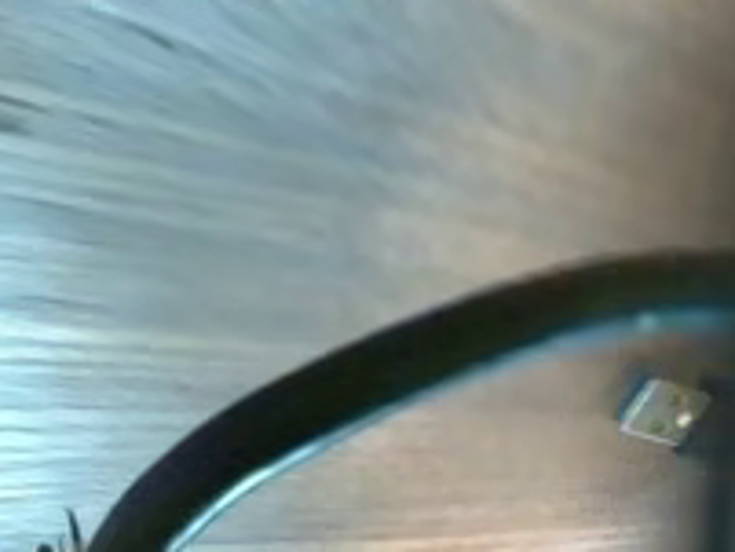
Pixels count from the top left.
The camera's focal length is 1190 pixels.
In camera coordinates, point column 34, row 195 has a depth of 102 mm.
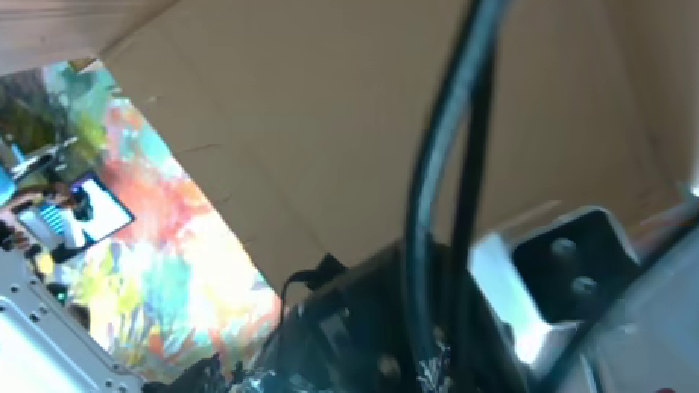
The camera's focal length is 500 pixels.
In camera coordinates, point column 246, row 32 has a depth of 838 mm.
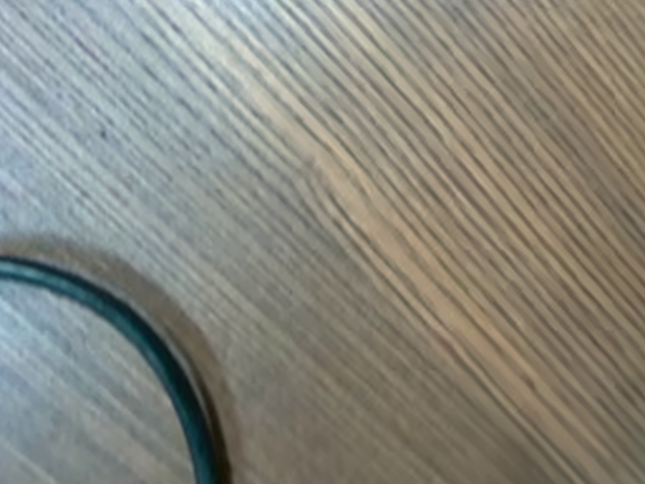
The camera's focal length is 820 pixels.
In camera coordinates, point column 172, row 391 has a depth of 196 mm.
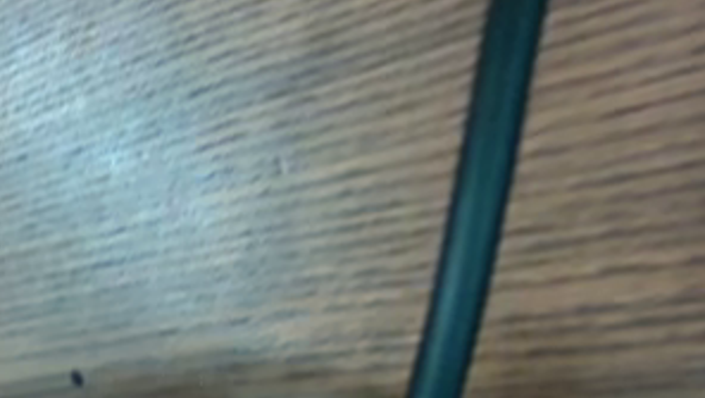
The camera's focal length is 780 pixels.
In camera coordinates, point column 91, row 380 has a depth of 153 mm.
